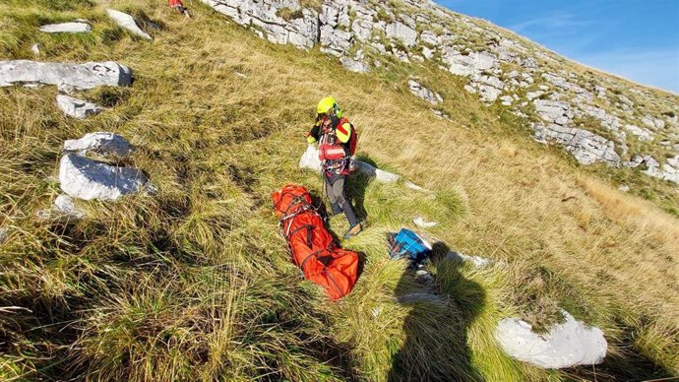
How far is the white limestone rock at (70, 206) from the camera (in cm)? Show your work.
Endpoints: (55, 199), (84, 215)
Actual size ~ 39.7 cm
Size in the image = sqrt((84 - 55)**2 + (215 - 199)**2) = 33 px
Focal length ~ 290 px
Depth = focal length * actual size / size in the image = 290 * 39.7 / 33 = 348.9 cm
